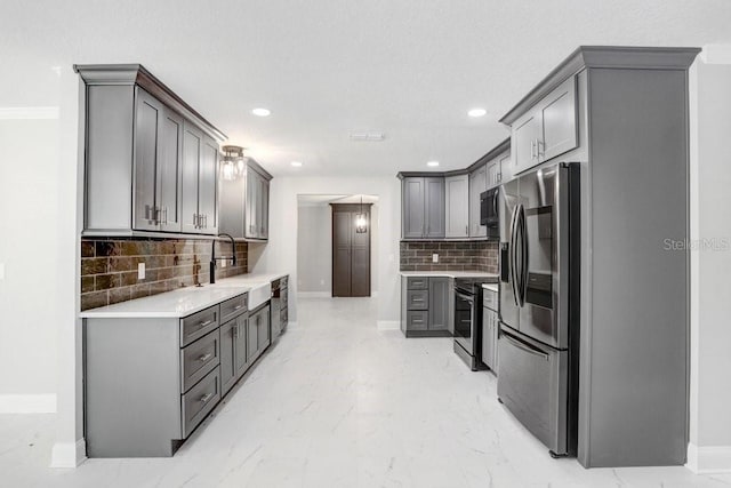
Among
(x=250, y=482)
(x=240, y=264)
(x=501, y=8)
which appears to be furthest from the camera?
(x=240, y=264)

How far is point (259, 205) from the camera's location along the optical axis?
5.31 metres

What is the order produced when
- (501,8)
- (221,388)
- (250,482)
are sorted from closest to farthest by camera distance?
(501,8), (250,482), (221,388)

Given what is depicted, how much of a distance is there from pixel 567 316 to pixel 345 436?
5.32ft

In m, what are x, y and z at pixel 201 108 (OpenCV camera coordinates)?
(-1.28, -1.07, 3.01)

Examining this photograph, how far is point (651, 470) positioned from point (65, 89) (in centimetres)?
410

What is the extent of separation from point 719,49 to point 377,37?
6.23 ft

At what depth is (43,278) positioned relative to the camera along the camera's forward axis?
2969 mm

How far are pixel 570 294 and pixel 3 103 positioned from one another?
13.6 feet

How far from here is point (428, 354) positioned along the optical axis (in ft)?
15.0

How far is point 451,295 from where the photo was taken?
4.86 m

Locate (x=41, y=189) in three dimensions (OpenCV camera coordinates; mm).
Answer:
(-2508, -425, 2977)

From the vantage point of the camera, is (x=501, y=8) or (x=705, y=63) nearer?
(x=501, y=8)

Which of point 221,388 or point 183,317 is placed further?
point 221,388

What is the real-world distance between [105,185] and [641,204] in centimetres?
318

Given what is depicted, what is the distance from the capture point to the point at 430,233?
18.8 ft

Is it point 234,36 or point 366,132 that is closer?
point 234,36

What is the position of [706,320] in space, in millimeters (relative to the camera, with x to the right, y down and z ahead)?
(1937, 435, 2184)

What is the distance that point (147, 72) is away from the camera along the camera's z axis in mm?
2381

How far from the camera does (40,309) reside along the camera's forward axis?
2.96 metres

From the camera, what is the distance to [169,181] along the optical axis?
2.83 m

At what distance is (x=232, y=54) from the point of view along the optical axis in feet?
7.09

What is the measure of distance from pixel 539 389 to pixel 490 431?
0.51m
